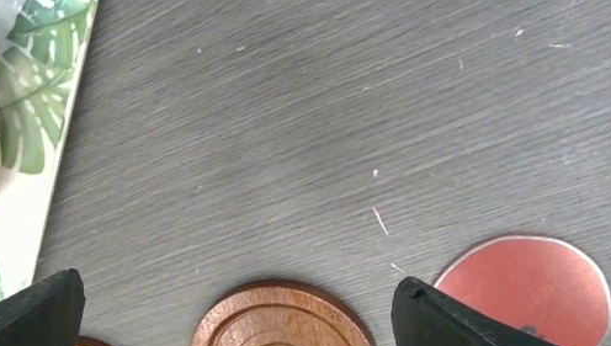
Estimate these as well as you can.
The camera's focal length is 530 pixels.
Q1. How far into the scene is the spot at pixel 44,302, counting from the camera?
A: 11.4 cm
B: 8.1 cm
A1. A

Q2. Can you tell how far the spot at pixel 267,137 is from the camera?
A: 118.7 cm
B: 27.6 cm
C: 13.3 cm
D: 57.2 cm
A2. B

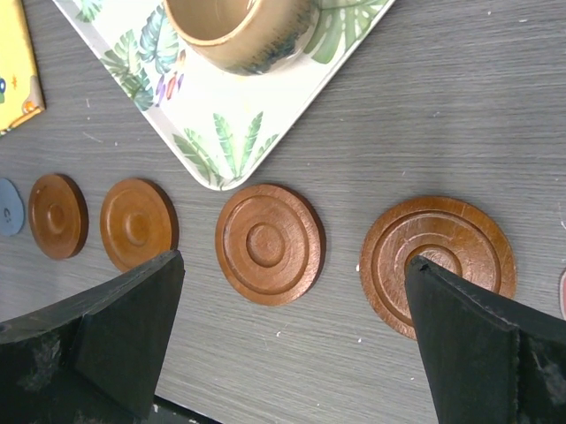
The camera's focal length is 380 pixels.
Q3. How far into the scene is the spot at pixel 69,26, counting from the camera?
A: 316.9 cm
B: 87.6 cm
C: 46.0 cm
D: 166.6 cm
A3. C

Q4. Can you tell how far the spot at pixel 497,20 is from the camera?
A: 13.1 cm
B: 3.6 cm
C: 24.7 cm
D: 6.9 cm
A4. C

